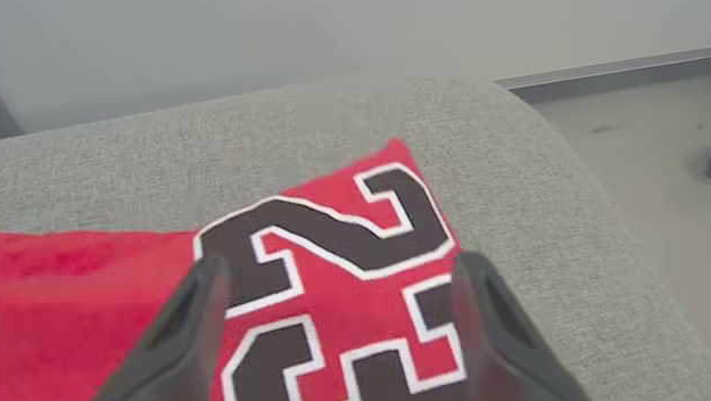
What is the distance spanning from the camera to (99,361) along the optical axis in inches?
6.14

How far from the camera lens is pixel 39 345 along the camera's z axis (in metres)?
0.154

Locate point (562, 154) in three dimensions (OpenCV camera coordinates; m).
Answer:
(0.098, -0.022, 0.271)

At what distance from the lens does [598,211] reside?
0.249 metres

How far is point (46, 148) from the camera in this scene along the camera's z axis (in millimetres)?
256

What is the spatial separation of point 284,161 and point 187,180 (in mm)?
44

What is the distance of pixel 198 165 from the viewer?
0.250m

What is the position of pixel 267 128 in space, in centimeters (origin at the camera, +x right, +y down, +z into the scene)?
(-4.3, -3.5, 27.1)

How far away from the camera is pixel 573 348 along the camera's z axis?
202 millimetres

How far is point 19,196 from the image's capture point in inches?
9.21

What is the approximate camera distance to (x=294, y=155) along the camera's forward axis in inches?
10.18

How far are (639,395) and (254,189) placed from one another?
167 mm

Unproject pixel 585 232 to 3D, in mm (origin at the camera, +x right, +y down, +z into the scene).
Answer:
(96, 14, 239)

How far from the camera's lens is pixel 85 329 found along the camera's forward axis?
15.6cm
